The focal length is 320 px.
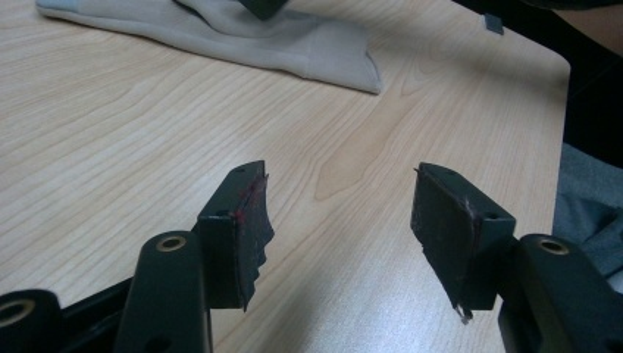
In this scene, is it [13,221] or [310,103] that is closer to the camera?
[13,221]

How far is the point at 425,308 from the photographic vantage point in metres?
0.149

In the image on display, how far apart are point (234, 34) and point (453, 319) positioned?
0.238 meters

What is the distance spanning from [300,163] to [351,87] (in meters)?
0.089

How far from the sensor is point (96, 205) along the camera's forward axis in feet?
0.470

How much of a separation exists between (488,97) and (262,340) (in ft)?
0.872

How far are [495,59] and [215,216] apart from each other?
0.352 m

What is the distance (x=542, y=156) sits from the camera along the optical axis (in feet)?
0.795

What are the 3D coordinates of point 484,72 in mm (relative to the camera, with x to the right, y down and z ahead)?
(164, -99, 301)

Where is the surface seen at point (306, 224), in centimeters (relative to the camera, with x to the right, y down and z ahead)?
(-0.3, 2.4, 16.1)

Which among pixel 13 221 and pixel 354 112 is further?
pixel 354 112

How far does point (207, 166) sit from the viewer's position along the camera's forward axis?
0.169 metres

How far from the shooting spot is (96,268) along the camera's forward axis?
128 mm

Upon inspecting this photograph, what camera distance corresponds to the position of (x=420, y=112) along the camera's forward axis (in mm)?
241

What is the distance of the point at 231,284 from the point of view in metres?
0.076

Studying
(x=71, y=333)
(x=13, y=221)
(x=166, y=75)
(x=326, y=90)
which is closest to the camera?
(x=71, y=333)

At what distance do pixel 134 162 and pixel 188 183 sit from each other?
0.097 ft

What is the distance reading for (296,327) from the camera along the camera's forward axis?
0.430 feet

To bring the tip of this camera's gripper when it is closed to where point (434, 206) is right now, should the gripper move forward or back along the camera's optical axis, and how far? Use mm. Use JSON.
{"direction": "back", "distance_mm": 22}

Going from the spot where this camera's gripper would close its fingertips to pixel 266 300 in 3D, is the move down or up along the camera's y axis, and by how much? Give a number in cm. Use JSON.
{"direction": "down", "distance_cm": 4.5}

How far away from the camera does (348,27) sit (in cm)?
29.5

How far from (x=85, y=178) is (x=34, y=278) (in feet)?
0.157

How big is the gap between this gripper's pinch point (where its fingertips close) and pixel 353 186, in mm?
71

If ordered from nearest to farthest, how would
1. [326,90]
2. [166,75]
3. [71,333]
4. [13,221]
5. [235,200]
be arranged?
[71,333], [235,200], [13,221], [166,75], [326,90]

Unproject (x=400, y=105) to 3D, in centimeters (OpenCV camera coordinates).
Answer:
(6.7, -5.4, 24.1)

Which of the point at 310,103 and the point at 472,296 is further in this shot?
the point at 310,103

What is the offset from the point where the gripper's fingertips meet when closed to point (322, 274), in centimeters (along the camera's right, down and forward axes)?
(-0.5, 3.7, 3.4)
